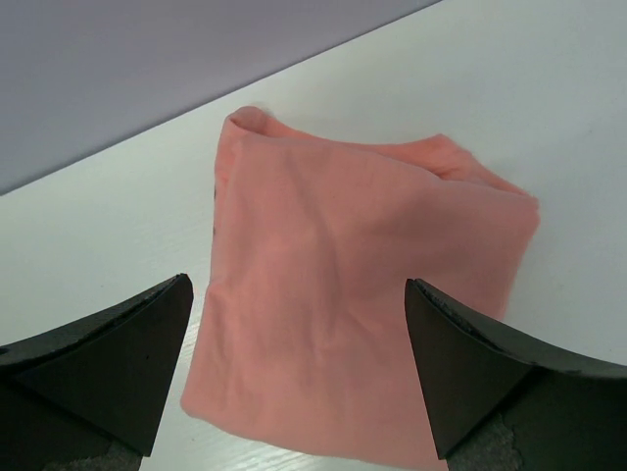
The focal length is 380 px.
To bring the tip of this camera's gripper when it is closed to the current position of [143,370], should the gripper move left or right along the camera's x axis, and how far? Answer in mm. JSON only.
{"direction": "left", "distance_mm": 42}

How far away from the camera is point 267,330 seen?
26.1 centimetres

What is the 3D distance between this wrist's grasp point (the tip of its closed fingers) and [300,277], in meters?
0.11

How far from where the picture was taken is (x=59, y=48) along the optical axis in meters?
0.20

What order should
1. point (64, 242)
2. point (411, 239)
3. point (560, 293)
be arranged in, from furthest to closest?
point (64, 242) → point (560, 293) → point (411, 239)

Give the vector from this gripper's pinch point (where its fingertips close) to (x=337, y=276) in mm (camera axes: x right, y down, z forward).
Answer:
(23, 8, 112)

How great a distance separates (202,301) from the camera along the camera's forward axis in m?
0.31

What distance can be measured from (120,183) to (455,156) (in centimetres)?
26.6

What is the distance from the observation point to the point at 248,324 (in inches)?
10.35

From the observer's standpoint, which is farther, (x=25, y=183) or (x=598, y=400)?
(x=25, y=183)

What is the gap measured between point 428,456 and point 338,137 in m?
0.24

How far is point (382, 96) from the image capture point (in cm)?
30.5

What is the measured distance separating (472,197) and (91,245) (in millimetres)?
301

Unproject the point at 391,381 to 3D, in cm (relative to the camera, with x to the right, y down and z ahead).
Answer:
(5.3, 9.6, 25.7)

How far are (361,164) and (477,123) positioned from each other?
0.11 metres

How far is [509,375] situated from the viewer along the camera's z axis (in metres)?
0.07

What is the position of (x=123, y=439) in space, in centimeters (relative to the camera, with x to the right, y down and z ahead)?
(-4.8, 5.2, 9.7)

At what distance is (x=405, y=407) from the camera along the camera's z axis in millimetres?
257

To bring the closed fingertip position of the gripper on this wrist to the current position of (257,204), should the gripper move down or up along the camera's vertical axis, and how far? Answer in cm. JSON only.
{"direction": "up", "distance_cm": 4.0}

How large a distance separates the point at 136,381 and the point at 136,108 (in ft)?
0.79

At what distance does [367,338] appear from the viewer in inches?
10.19

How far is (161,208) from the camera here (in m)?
0.31

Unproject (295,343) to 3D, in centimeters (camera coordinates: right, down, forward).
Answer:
(-1.1, 7.1, 25.9)

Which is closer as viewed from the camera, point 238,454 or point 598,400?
point 598,400

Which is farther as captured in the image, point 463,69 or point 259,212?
point 463,69

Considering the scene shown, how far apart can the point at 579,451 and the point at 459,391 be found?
0.04 meters

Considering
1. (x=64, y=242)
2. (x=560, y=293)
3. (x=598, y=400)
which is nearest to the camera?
(x=598, y=400)
